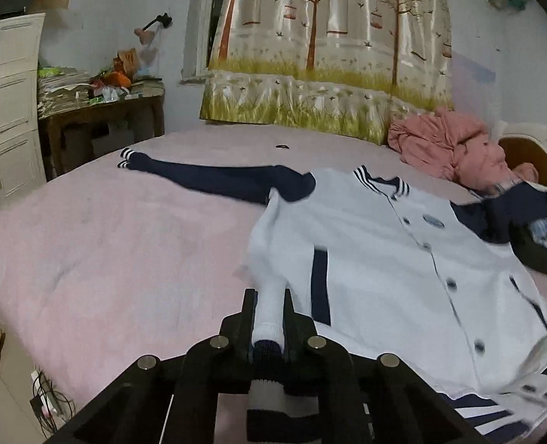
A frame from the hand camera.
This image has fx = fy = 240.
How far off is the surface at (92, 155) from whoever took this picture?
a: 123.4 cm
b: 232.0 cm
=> a: 123.4 cm
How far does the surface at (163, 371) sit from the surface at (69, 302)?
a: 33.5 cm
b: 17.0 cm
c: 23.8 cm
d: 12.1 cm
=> c: 23.8 cm
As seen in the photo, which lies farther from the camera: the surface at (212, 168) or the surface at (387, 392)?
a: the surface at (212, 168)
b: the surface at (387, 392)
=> a: the surface at (212, 168)
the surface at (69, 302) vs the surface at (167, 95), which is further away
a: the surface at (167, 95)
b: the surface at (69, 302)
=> a: the surface at (167, 95)
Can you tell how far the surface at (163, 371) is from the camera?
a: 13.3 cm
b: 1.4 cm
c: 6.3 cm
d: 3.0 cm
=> c: 6.3 cm
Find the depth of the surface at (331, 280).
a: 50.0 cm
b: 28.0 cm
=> b: 28.0 cm
